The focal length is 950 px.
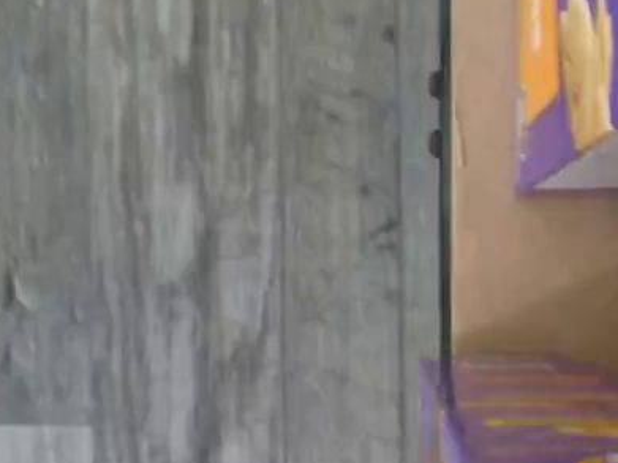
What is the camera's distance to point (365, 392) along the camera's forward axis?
37.7 centimetres

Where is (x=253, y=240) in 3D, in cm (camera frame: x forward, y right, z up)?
(38.3, -2.2, -0.4)

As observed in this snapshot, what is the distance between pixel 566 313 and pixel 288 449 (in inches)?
5.21

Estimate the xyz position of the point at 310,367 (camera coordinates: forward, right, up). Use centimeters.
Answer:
(37.9, 0.0, -5.4)

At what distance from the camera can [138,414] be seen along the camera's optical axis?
381 mm

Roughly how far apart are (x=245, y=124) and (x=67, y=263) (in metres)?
0.09

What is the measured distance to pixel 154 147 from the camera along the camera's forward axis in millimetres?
387

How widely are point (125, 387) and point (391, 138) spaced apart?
0.475 ft

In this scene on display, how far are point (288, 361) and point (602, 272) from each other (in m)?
0.13

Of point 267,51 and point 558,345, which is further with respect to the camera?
point 267,51

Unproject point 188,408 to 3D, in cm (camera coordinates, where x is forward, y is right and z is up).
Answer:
(38.0, -4.8, -7.1)

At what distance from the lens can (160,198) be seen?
1.265 feet

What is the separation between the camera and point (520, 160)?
29.1 centimetres

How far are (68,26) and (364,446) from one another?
20.2 centimetres

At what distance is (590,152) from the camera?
20.5 centimetres

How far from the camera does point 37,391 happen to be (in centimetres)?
38.4

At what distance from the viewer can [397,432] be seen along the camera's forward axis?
37.5cm

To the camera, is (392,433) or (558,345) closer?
(558,345)

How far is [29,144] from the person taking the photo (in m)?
0.39

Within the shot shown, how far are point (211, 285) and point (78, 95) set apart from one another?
90mm
